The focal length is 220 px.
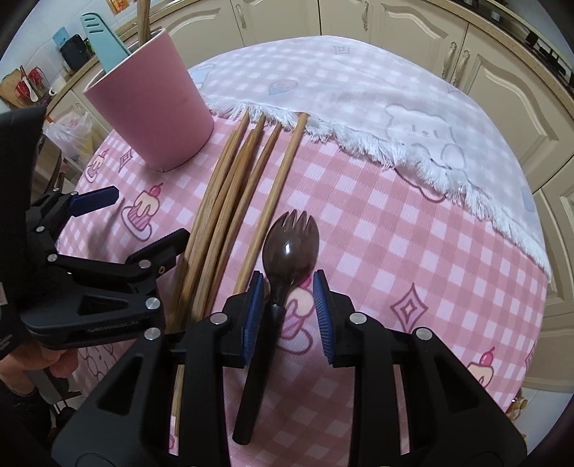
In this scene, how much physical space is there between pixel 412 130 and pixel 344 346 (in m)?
0.172

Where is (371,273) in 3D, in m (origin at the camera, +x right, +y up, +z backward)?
(0.049, -0.032, -0.124)

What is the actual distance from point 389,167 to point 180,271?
16.7 cm

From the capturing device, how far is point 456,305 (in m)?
0.106

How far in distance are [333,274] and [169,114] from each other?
6.42 inches

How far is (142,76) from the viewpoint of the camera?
9.9 centimetres

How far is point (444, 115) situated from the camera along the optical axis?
0.159 m

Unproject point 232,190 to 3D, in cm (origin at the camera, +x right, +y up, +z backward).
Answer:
(-4.0, 2.2, -15.3)

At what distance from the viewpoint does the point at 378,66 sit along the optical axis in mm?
197

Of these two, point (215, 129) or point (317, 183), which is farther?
point (215, 129)

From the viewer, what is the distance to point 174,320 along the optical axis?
12.5 cm

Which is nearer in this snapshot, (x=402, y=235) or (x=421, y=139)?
(x=402, y=235)

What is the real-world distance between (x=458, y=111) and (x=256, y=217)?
8.99 inches

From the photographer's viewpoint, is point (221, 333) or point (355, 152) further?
point (355, 152)

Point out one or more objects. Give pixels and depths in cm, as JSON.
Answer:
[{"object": "pink checked cloth", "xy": [448, 269], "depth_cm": 11.5}, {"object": "dark spork", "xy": [290, 248], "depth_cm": 12.7}, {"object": "pink cup", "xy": [150, 104], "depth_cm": 11.9}]

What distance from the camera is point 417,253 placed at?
0.405 ft

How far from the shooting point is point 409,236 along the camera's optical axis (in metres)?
0.128

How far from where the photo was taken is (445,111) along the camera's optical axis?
0.525 ft
